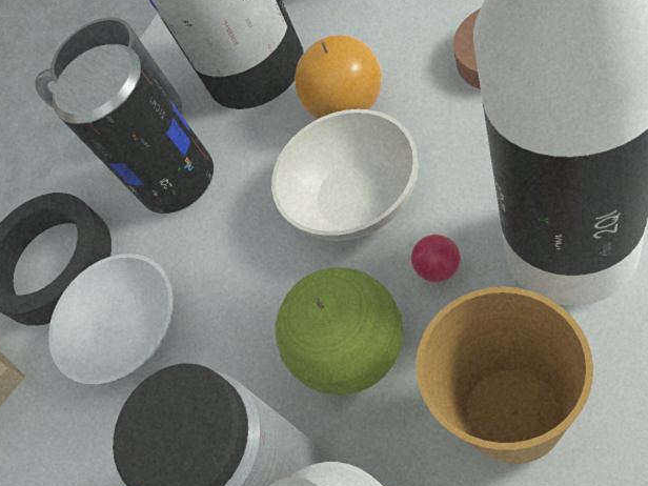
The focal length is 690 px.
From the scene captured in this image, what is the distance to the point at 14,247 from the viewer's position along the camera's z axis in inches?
21.80

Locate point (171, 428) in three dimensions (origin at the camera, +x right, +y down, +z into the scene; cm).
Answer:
(-6.7, 8.2, 30.2)

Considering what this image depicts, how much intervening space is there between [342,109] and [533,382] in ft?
0.741

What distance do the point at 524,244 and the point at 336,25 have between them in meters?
0.295

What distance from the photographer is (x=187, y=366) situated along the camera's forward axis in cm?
31.5

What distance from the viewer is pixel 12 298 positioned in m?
0.509

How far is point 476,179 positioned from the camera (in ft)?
1.539

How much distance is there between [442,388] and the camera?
13.90 inches

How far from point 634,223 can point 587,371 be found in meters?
0.085

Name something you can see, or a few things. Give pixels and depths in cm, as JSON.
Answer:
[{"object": "can", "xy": [134, 127], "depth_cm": 45.1}, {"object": "bowl", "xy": [345, 175], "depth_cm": 49.8}]

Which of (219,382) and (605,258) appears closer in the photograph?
(219,382)

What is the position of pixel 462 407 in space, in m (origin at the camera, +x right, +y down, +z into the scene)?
(0.077, 0.091, 0.383)

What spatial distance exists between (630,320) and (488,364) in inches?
3.32

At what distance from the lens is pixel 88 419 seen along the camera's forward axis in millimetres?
466

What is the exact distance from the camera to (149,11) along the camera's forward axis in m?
2.227

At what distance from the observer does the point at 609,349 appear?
1.281 ft
